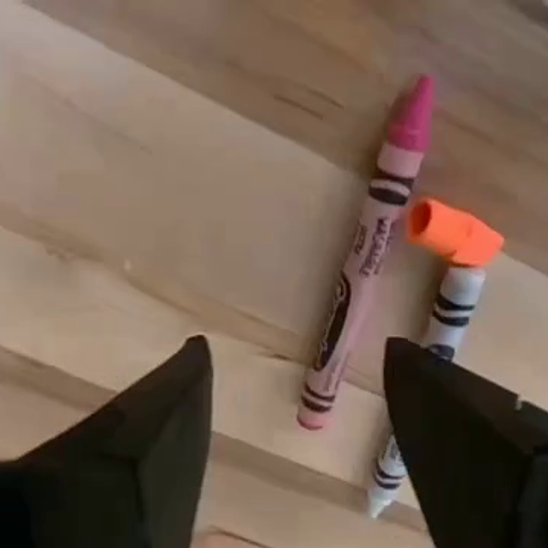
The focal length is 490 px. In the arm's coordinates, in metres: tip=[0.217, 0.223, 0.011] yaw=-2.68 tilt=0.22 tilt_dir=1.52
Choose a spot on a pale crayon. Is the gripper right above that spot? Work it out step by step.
Pale crayon: at (457, 305)
Where the gripper would land: (309, 307)
Error right in the picture ≈ 0.034 m
Error up in the picture ≈ 0.008 m
Picture right, in the arm's axes = (cos(yaw), sin(yaw)) = (cos(-2.68), sin(-2.68)) = (-0.895, -0.445)
Picture up, in the arm's axes = (-sin(yaw), cos(yaw)) = (0.445, -0.895)
Move = error right * picture right + error up * picture up = 0.034 * (-0.895, -0.445) + 0.008 * (0.445, -0.895) = (-0.027, -0.022) m
Target = tip + move = (0.217, 0.223) + (-0.027, -0.022) = (0.190, 0.201) m
Distance to move = sqrt((-0.027)^2 + (-0.022)^2) = 0.035 m
Lined up (within 0.02 m)? 0.035 >= 0.02, so no
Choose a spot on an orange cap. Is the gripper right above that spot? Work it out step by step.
Orange cap: at (457, 233)
Where the gripper would land: (309, 307)
Error right in the picture ≈ 0.029 m
Error up in the picture ≈ 0.026 m
Picture right, in the arm's axes = (cos(yaw), sin(yaw)) = (cos(-2.68), sin(-2.68)) = (-0.895, -0.445)
Picture up, in the arm's axes = (-sin(yaw), cos(yaw)) = (0.445, -0.895)
Move = error right * picture right + error up * picture up = 0.029 * (-0.895, -0.445) + 0.026 * (0.445, -0.895) = (-0.014, -0.036) m
Target = tip + move = (0.217, 0.223) + (-0.014, -0.036) = (0.203, 0.187) m
Distance to move = sqrt((-0.014)^2 + (-0.036)^2) = 0.039 m
Lined up (within 0.02 m)? 0.039 >= 0.02, so no
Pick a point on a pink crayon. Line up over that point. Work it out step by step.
Pink crayon: at (360, 261)
Where the gripper would land: (309, 307)
Error right in the picture ≈ 0.011 m
Error up in the picture ≈ 0.016 m
Picture right, in the arm's axes = (cos(yaw), sin(yaw)) = (cos(-2.68), sin(-2.68)) = (-0.895, -0.445)
Picture up, in the arm's axes = (-sin(yaw), cos(yaw)) = (0.445, -0.895)
Move = error right * picture right + error up * picture up = 0.011 * (-0.895, -0.445) + 0.016 * (0.445, -0.895) = (-0.003, -0.019) m
Target = tip + move = (0.217, 0.223) + (-0.003, -0.019) = (0.214, 0.204) m
Distance to move = sqrt((-0.003)^2 + (-0.019)^2) = 0.019 m
Already lined up (within 0.02 m)? 0.019 < 0.02, so yes
